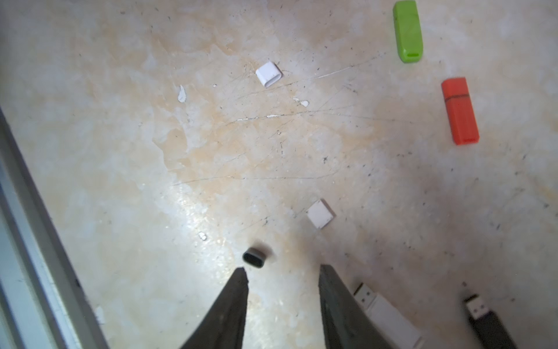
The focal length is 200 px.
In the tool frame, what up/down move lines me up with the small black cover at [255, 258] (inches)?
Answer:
Move the gripper 1.5 in down.
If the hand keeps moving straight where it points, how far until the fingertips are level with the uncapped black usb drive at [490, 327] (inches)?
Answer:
0.7 in or so.
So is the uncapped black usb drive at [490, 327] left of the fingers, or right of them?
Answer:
Easy: right.
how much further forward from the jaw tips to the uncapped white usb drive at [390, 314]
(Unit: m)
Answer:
Around 0.025 m forward.
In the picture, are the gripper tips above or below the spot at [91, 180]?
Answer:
The gripper tips appear below the spot at [91, 180] in the picture.
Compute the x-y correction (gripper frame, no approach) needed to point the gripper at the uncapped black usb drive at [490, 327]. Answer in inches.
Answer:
Shift 6.0 in right and 2.8 in down.
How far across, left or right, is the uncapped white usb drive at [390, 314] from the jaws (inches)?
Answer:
Around 3.2 in right.
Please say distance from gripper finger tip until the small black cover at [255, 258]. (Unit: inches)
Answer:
2.5 in.
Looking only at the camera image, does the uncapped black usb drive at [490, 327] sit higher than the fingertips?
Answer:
No.
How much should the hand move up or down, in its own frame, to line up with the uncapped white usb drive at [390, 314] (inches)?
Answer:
Go 2.7 in down.
